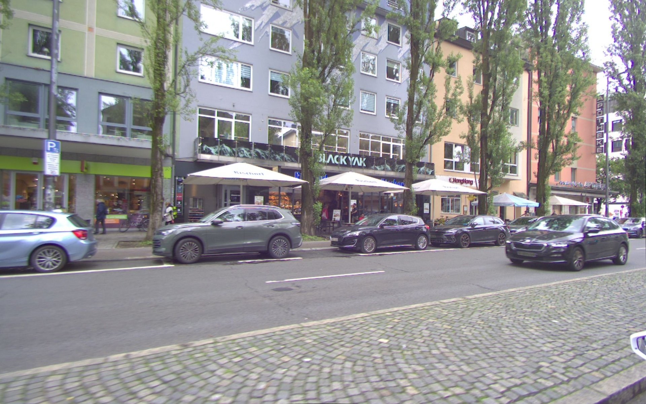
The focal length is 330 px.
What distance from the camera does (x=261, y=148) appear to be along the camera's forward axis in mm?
20188

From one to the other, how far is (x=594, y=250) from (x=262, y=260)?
371 inches

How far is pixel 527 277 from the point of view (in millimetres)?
7372

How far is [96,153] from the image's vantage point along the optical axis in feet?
55.1

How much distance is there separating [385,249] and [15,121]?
61.4 ft

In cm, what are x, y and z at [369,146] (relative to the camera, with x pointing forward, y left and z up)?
(3204, -429, 539)

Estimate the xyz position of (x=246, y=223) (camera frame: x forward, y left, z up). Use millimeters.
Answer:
(10022, 2391, -561)

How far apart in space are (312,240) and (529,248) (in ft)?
26.8

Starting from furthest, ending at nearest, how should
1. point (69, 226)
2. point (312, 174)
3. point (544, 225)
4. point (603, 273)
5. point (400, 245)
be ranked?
point (312, 174) → point (400, 245) → point (544, 225) → point (69, 226) → point (603, 273)

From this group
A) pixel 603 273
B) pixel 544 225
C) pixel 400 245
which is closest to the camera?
pixel 603 273

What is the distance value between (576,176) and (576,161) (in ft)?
5.50

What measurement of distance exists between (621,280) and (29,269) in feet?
41.9

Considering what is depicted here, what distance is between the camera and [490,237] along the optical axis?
618 inches

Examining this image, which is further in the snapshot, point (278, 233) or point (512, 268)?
point (278, 233)

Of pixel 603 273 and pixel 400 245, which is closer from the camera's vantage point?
pixel 603 273

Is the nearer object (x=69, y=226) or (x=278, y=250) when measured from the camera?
(x=69, y=226)

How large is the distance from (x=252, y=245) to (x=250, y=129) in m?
12.9

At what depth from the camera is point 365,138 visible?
28649 mm

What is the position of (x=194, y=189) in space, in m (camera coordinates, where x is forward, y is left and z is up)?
(21.98, 8.66, 0.99)

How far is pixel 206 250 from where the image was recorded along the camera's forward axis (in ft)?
31.0

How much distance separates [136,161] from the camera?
59.3ft

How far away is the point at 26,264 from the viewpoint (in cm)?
838

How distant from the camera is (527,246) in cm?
936
